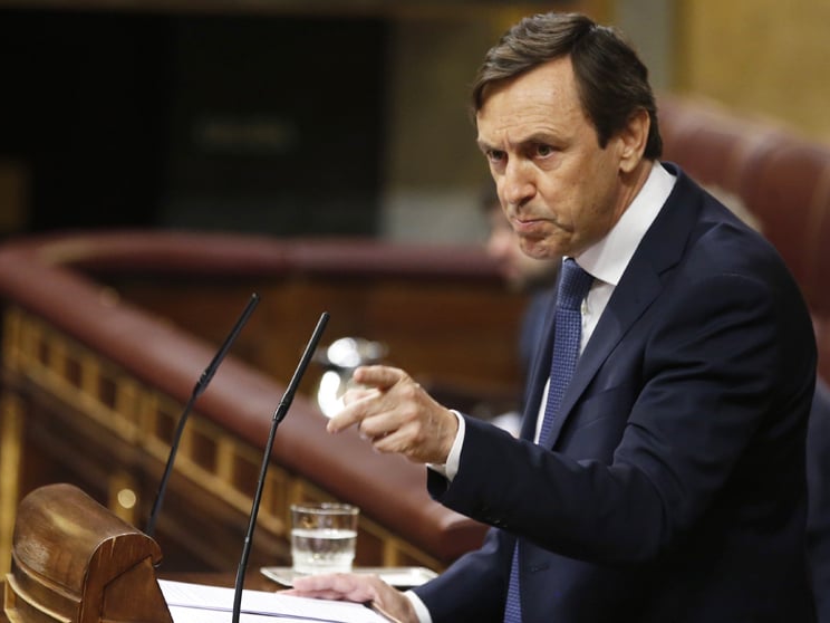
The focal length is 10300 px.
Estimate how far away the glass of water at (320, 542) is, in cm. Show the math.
Opposite edges: (324, 502), (324, 573)
True size across the view ≈ 7.8 cm
Apparent size = 573 - 502 = 71 px
Depth = focal length × true size / apparent size = 10300 × 7.8 / 71 = 1131.5 cm
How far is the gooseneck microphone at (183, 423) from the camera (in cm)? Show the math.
Opposite edges: (251, 295), (143, 530)
True size across the view ≈ 27.8 cm
Apparent size = √((251 - 143)² + (530 - 295)²) = 259 px
Depth = focal length × true size / apparent size = 10300 × 27.8 / 259 = 1105.6 cm
